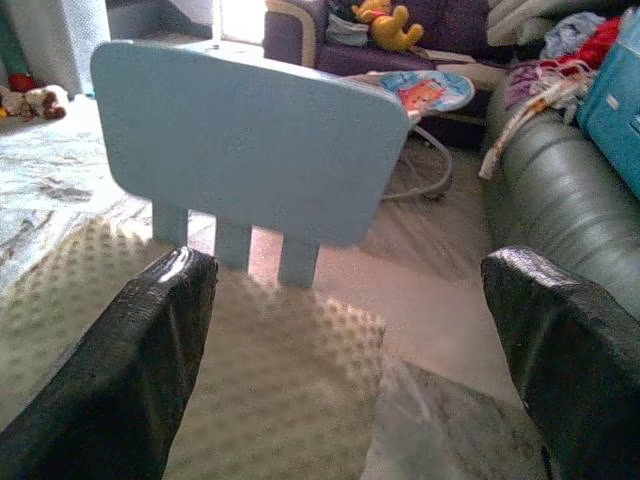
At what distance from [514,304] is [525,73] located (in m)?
1.413

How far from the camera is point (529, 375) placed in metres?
0.084

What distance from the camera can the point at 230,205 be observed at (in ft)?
1.690

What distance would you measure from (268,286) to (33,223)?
3.342ft

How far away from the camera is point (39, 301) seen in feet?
1.454

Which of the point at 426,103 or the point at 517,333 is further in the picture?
the point at 426,103

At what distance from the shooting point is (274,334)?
0.454 m

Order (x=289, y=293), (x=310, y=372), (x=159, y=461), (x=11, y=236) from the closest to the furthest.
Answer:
(x=159, y=461) → (x=310, y=372) → (x=289, y=293) → (x=11, y=236)

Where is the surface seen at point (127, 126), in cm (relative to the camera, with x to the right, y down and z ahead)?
(-24.0, -13.5, 49.4)

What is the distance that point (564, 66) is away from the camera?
3.747 feet

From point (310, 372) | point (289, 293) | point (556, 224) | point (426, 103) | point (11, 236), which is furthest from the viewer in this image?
point (426, 103)

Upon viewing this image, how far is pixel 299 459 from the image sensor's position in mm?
358

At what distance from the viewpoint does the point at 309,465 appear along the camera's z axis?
1.167ft

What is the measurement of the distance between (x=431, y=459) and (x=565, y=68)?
1078 millimetres

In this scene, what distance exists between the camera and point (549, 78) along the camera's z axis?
1.157 metres

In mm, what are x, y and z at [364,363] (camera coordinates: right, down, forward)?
(46, 141, 453)

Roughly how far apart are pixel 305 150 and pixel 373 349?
244mm

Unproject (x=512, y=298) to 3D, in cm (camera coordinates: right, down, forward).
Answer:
(4.2, 1.4, 9.0)

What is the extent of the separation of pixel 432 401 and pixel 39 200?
1.269 metres

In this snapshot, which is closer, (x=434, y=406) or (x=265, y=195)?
(x=265, y=195)

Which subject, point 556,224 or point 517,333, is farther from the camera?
point 556,224

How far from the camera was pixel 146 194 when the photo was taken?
532 millimetres

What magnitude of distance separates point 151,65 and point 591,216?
29.51 inches
